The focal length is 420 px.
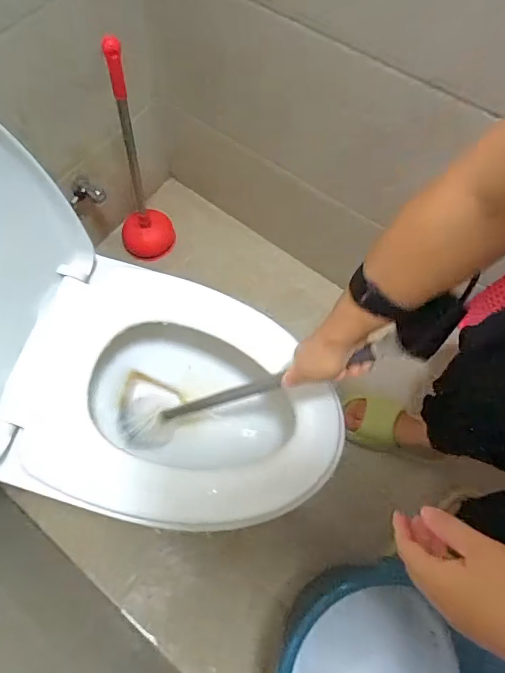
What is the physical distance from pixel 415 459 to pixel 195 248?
0.703 m

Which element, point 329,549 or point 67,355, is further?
point 329,549

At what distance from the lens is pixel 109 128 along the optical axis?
82.3 centimetres

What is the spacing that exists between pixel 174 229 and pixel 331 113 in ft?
1.725

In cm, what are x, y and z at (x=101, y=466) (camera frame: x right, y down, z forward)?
(-20.0, 16.8, 54.8)

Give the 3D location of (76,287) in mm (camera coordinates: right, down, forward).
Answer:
(-268, -77, 607)

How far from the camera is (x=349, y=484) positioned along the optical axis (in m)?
0.950

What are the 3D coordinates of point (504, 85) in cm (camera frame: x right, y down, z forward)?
(31.0, -31.3, 52.2)

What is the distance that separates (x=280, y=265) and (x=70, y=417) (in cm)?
68.4

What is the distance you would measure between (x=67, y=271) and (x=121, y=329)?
0.121 metres

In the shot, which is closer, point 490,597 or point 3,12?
point 490,597

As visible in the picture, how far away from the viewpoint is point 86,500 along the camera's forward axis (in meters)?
0.536

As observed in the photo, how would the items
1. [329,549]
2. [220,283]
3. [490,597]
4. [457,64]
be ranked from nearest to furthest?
[490,597], [457,64], [329,549], [220,283]

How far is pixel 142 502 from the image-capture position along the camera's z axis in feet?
1.763

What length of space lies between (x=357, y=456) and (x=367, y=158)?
2.023 feet

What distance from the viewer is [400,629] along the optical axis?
841 mm

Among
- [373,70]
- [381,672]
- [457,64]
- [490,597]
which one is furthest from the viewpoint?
[381,672]

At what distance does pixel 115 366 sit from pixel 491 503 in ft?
2.280

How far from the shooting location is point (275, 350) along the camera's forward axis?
2.087 ft

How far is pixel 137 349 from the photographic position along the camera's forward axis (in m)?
0.751

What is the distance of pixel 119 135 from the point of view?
84.6cm

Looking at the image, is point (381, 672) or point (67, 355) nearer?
point (67, 355)

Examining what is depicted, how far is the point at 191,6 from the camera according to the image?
696 mm
